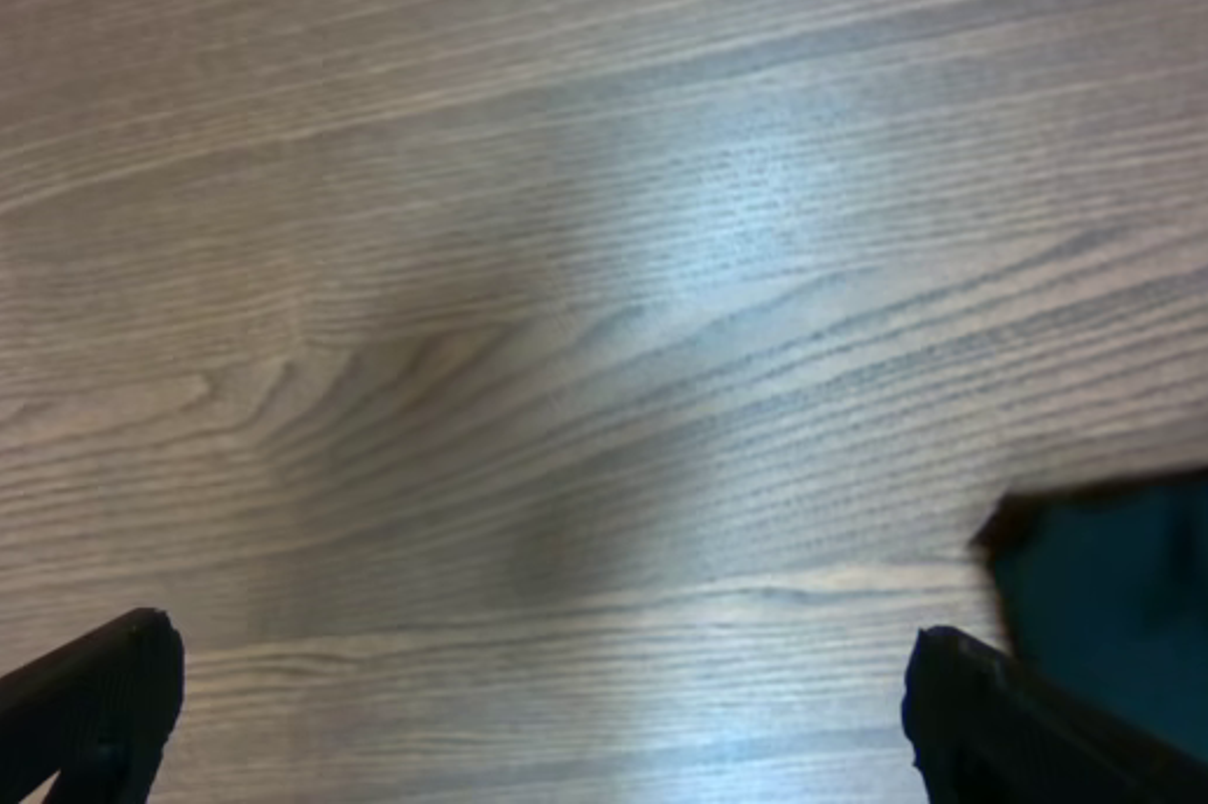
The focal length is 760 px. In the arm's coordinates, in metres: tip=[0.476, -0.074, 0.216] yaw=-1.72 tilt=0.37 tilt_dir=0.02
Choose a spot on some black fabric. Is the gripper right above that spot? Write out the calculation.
Black fabric: at (1146, 566)
Where the gripper would land: (580, 416)
Offset right in the image ≈ 0.228 m
Offset up in the image ≈ -0.056 m
Image right, in the arm's axes = (cos(yaw), sin(yaw)) = (cos(-1.72), sin(-1.72)) = (-0.149, -0.989)
Image up, in the arm's axes = (-sin(yaw), cos(yaw)) = (0.989, -0.149)
Move = offset right × image right + offset up × image up = 0.228 × (-0.149, -0.989) + (-0.056) × (0.989, -0.149) = (-0.089, -0.217) m
Target = tip + move = (0.476, -0.074) + (-0.089, -0.217) = (0.387, -0.291) m
Distance to move = √((-0.089)² + (-0.217)²) = 0.235 m
Lined up (within 0.02 m)? 0.235 ≥ 0.02, so no
